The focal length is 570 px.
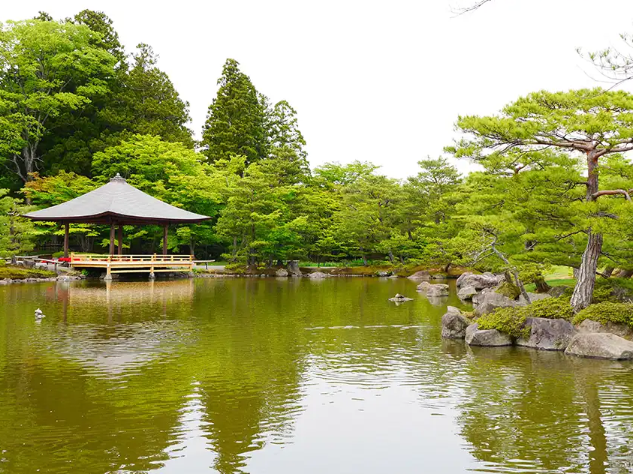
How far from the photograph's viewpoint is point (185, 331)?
42.7 ft

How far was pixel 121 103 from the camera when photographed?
152ft

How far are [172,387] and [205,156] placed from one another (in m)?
39.1

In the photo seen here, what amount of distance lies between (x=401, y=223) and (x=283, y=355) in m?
27.4

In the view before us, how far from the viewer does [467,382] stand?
8580mm

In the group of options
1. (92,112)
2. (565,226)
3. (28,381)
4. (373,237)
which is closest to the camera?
(28,381)

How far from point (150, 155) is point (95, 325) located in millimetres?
26772

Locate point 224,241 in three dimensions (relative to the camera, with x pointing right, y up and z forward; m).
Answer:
(-6.42, -0.34, 40.50)

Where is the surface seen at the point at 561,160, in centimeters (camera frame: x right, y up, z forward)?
(578, 182, 1341)

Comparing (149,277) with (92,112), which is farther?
(92,112)

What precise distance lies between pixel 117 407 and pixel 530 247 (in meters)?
11.9

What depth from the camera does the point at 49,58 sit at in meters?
41.6

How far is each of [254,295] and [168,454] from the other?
16.3 meters

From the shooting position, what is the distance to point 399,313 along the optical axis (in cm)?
1684

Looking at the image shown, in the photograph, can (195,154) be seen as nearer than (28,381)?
No

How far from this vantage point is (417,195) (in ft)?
120

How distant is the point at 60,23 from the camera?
4397 cm

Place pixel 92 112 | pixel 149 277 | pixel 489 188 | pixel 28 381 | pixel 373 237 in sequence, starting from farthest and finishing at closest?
pixel 92 112 → pixel 373 237 → pixel 149 277 → pixel 489 188 → pixel 28 381

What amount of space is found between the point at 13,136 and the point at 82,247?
28.4ft

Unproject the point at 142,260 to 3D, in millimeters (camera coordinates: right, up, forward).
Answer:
(-9303, -1263, 30966)

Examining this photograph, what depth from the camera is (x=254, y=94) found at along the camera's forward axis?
168ft

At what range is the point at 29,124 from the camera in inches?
1601

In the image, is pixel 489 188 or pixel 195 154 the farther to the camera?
pixel 195 154
